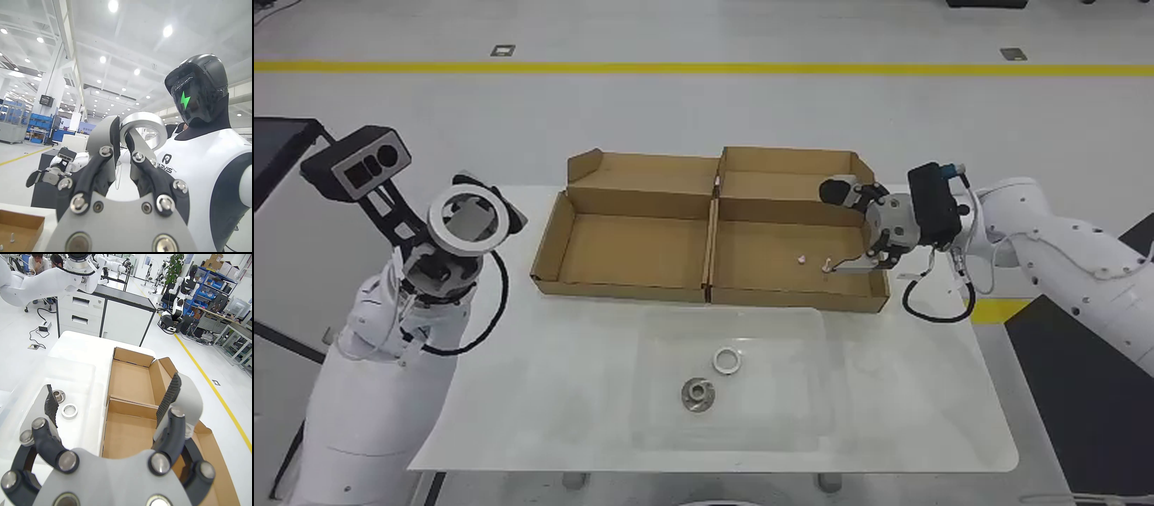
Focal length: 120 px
The spot at pixel (92, 471) appears at a camera distance of 5cm.
The spot at pixel (223, 294) appears at a camera distance of 440cm.
The spot at pixel (176, 349) appears at a camera distance of 285cm.
The spot at pixel (14, 421) appears at a camera distance of 31cm.
The spot at pixel (154, 270) appears at a camera distance of 525cm.
The spot at pixel (225, 413) appears at a camera distance of 180cm.
